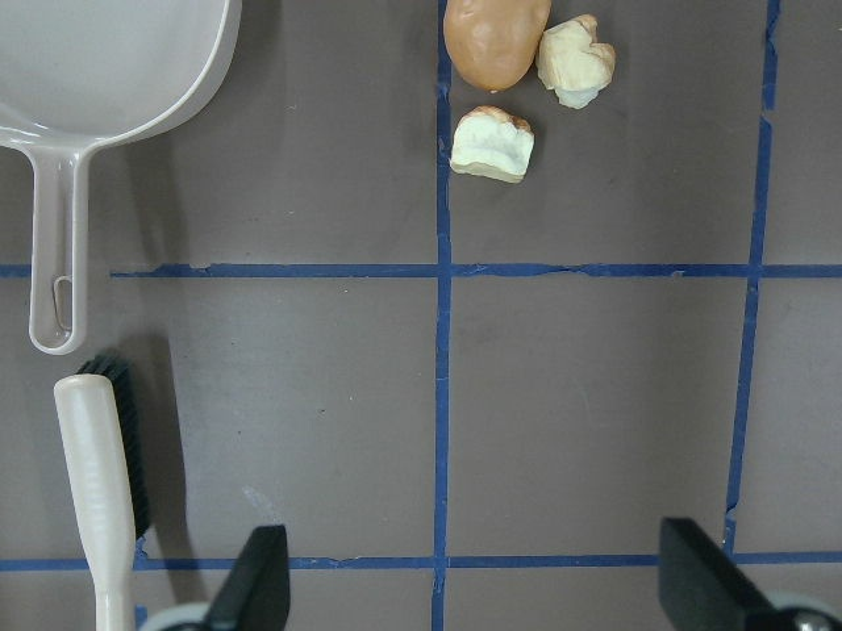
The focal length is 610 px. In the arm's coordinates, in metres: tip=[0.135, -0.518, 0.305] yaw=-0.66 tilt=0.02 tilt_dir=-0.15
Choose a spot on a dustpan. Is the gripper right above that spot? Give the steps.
Dustpan: pixel (98, 72)
Where the gripper would land: (432, 350)
Gap right in the picture: about -0.233 m
Gap up in the picture: about 0.208 m
Picture right, in the arm's axes = (cos(yaw), sin(yaw)) = (cos(-0.66), sin(-0.66)) = (0.790, -0.613)
Picture up, in the arm's axes = (-sin(yaw), cos(yaw)) = (0.613, 0.790)
Move = gap right * picture right + gap up * picture up = -0.233 * (0.790, -0.613) + 0.208 * (0.613, 0.790) = (-0.057, 0.307) m
Target = tip + move = (0.135, -0.518) + (-0.057, 0.307) = (0.078, -0.211) m
Length of the move = sqrt((-0.057)^2 + 0.307^2) = 0.312 m
Lined up (within 0.02 m)? 0.312 >= 0.02, so no
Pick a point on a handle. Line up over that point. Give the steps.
Handle: pixel (59, 217)
Where the gripper would land: (432, 350)
Gap right in the picture: about -0.235 m
Gap up in the picture: about 0.102 m
Picture right, in the arm's axes = (cos(yaw), sin(yaw)) = (cos(-0.66), sin(-0.66)) = (0.790, -0.613)
Picture up, in the arm's axes = (-sin(yaw), cos(yaw)) = (0.613, 0.790)
Move = gap right * picture right + gap up * picture up = -0.235 * (0.790, -0.613) + 0.102 * (0.613, 0.790) = (-0.123, 0.225) m
Target = tip + move = (0.135, -0.518) + (-0.123, 0.225) = (0.012, -0.293) m
Length of the move = sqrt((-0.123)^2 + 0.225^2) = 0.256 m
Lined up already (within 0.02 m)? 0.256 >= 0.02, so no
